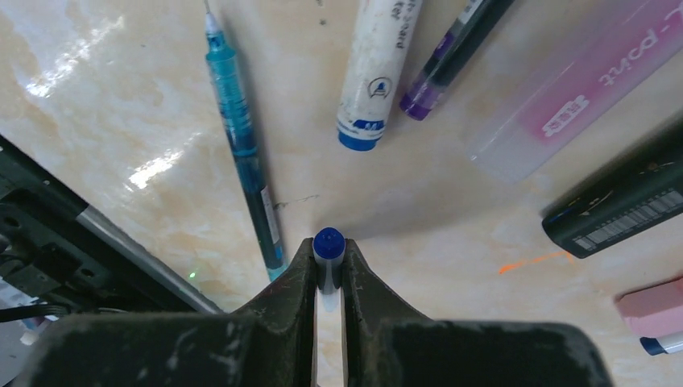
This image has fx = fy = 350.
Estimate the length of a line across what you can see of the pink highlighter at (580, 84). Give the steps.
Actual span ≈ 2.1 cm
Edge pixels: (553, 51), (603, 112)
Span in pixels = √((603 - 553)² + (112 - 51)²) = 79 px
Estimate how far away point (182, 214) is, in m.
0.159
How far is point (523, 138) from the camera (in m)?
0.102
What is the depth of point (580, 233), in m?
0.122
